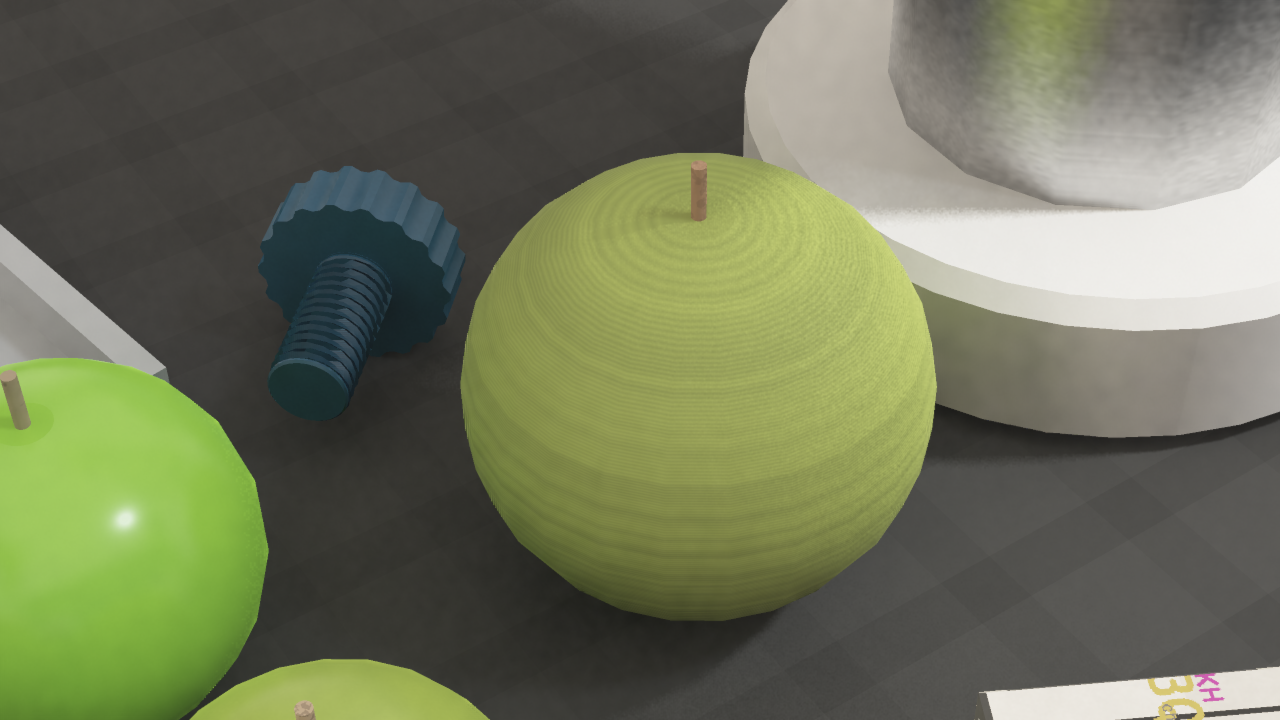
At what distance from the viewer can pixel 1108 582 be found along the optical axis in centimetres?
37.3

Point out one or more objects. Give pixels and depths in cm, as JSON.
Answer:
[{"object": "bolt", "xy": [353, 282], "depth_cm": 39.6}]

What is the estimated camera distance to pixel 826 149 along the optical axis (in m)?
0.409

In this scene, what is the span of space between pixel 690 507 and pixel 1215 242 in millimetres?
125

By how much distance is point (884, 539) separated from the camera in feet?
1.252

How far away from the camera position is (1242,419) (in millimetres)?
395

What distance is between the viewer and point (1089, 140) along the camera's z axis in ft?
1.263

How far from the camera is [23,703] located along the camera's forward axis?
315 millimetres

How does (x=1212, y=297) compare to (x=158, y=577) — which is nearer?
(x=158, y=577)

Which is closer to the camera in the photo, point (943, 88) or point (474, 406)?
point (474, 406)

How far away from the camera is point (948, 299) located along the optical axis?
384 mm

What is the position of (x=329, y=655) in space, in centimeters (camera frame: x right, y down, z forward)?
(-5.4, 5.1, 36.4)

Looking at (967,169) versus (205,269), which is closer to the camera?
(967,169)

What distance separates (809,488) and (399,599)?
8.7cm

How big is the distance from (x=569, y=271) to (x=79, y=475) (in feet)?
0.265

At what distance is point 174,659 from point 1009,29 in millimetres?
182

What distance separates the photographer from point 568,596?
14.68 inches

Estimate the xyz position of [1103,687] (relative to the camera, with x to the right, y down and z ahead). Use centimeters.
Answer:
(5.9, 4.2, 27.0)
